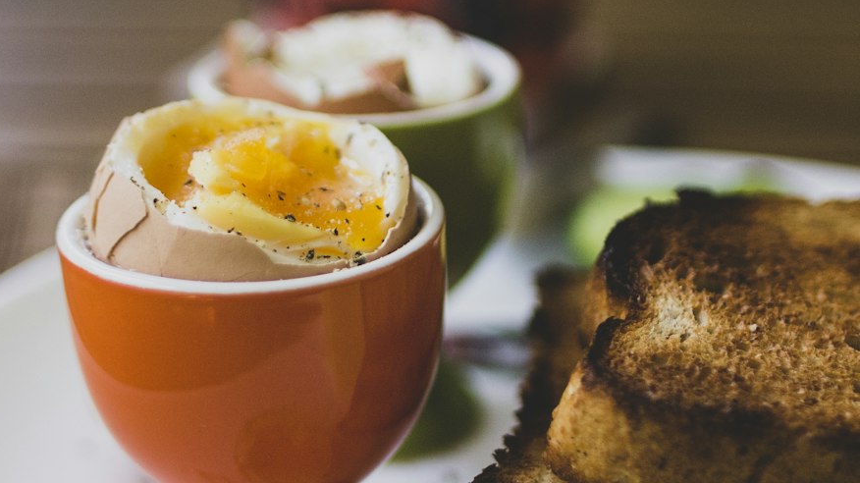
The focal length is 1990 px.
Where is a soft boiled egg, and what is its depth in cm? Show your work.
Position in the image: (246, 192)
Edge pixels: (89, 192), (411, 192)
Apparent size = 411 - 89 = 322 px
True size: about 4.6 cm
Distance from the camera = focal length * true size / apparent size = 1990 * 4.6 / 322 = 28.4 cm
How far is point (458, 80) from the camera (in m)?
0.344
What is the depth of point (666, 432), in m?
0.274
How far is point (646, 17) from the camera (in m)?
0.633
